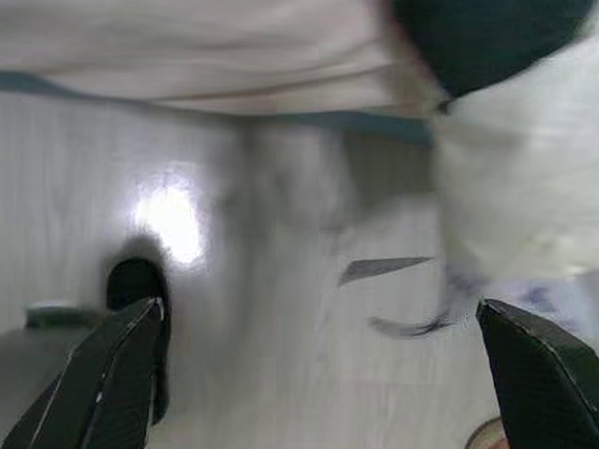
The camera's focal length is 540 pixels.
Operator: Estimate the true distance between the spot at pixel (446, 136) and the spot at pixel (303, 32).
Robot: 8.9cm
Operator: What's the z-distance of the spot at pixel (446, 136) from the camera?
Robot: 21.9cm
Operator: Of the spot at pixel (353, 413) and the spot at pixel (508, 320), which lies nearer to the camera?
Robot: The spot at pixel (508, 320)
Operator: Please tell me whether the spot at pixel (72, 269) or the spot at pixel (303, 32) is farther from the camera.
Robot: The spot at pixel (72, 269)
